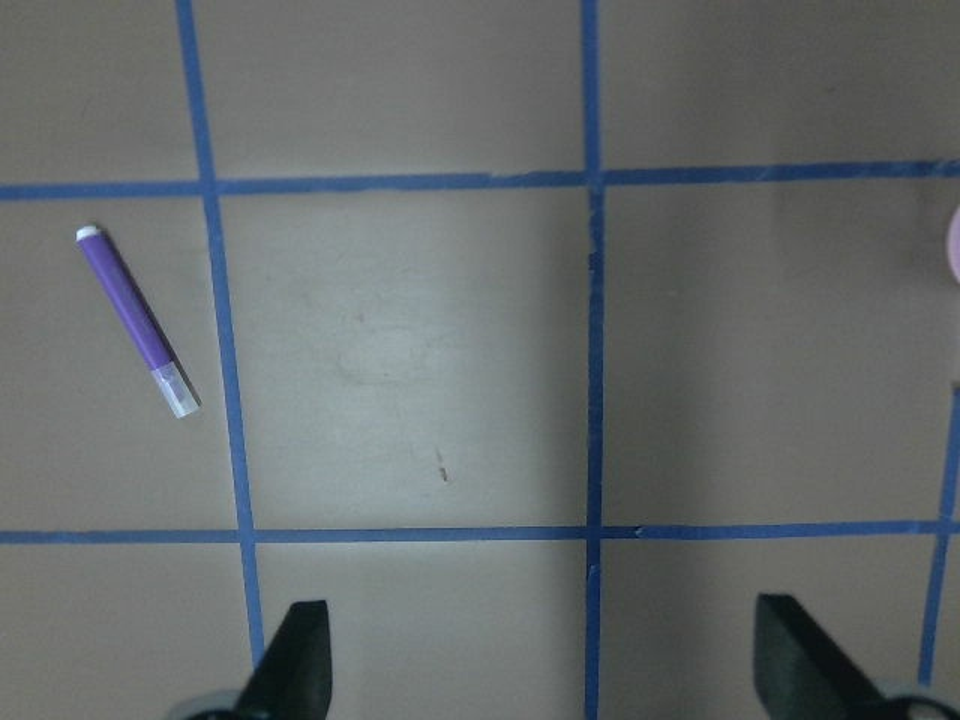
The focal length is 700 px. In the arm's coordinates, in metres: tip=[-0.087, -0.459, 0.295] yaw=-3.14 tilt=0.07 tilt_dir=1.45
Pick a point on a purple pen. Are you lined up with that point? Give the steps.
Purple pen: at (92, 239)
Where the gripper would land: (509, 367)
Error right in the picture ≈ -0.261 m
Error up in the picture ≈ 0.089 m
Picture right, in the arm's axes = (cos(yaw), sin(yaw)) = (cos(-3.14), sin(-3.14)) = (-1.000, -0.002)
Picture up, in the arm's axes = (-sin(yaw), cos(yaw)) = (0.002, -1.000)
Move = error right * picture right + error up * picture up = -0.261 * (-1.000, -0.002) + 0.089 * (0.002, -1.000) = (0.261, -0.088) m
Goal = tip + move = (-0.087, -0.459) + (0.261, -0.088) = (0.174, -0.547) m
Distance to move = sqrt(0.261^2 + (-0.088)^2) = 0.275 m
Lined up (within 0.02 m)? 0.275 >= 0.02, so no
